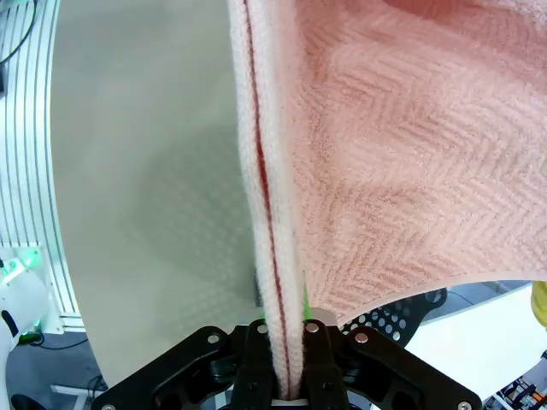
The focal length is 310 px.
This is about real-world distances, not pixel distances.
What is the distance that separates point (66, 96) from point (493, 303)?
118.6 cm

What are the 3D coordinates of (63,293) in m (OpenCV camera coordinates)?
(-0.514, 0.201, 0.614)

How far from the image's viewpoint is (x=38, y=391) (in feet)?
4.823

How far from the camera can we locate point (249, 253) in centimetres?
54.0

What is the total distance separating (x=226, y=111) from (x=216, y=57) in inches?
3.61

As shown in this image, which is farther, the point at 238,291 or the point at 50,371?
the point at 50,371

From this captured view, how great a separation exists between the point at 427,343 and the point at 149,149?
32.16 inches

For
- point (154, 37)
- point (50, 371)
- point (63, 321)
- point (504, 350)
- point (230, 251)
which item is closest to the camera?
point (154, 37)

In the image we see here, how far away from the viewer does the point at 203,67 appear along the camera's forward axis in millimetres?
450

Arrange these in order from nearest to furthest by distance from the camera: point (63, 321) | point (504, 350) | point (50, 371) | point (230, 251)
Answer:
point (230, 251), point (63, 321), point (504, 350), point (50, 371)

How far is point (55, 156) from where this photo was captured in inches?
16.81

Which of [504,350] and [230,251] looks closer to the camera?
[230,251]

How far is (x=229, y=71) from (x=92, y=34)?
25.0cm

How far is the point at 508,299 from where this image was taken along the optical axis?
0.781 metres

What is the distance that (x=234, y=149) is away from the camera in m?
0.491

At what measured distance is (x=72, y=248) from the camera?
46.9cm

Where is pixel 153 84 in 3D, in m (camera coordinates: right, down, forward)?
(-0.193, -0.201, 0.439)

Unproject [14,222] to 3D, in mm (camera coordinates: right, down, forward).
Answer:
(-614, 27, 547)

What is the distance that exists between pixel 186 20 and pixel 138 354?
2.073 feet

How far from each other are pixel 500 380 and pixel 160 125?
5.007 ft

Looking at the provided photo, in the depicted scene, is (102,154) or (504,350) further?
(504,350)

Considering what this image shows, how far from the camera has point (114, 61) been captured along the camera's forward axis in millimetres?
415

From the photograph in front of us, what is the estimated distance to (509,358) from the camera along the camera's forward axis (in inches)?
35.32
